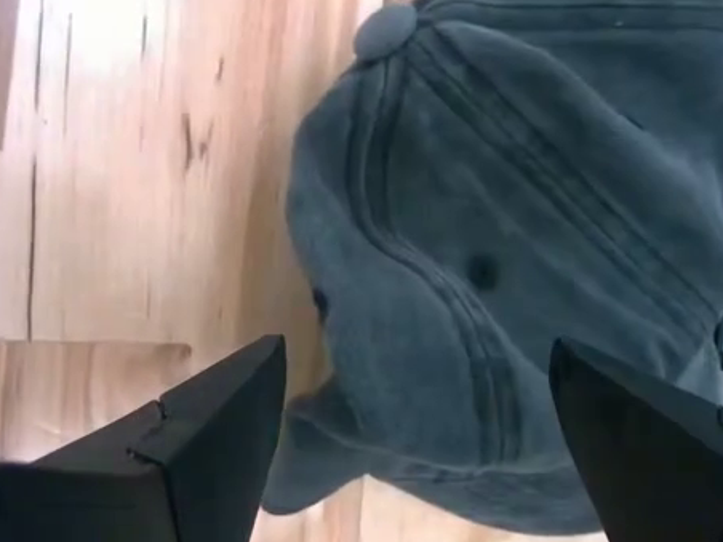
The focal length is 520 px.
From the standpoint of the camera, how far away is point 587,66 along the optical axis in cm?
13.2

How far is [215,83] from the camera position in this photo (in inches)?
5.22

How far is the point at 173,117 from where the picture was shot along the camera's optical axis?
0.128 metres

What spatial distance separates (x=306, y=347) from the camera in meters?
0.151

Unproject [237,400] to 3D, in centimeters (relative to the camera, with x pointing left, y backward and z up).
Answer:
(1.8, -7.7, -1.9)

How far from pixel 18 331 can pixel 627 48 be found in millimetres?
161

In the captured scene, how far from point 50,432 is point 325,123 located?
0.093m

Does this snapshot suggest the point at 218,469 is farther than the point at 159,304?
No

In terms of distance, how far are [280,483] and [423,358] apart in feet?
0.160

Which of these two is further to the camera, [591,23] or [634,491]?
[591,23]

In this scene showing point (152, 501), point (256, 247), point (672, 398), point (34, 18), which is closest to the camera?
point (152, 501)

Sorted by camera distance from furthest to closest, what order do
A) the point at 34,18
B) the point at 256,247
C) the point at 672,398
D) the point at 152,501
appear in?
the point at 256,247 → the point at 34,18 → the point at 672,398 → the point at 152,501

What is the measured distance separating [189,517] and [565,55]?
0.431ft

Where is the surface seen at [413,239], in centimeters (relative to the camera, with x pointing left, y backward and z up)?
(-1.3, -12.5, 0.8)

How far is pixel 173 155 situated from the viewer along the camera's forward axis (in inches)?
5.05

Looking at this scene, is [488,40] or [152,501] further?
[488,40]

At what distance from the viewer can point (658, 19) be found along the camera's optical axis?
13.0 centimetres

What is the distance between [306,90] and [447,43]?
0.043m

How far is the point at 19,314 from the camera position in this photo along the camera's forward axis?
0.370 feet

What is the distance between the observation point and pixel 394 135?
0.123 meters

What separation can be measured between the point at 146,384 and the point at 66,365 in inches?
0.72

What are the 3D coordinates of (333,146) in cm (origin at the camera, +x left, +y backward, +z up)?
(0.6, -11.9, 2.8)

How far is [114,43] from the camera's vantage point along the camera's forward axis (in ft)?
0.393
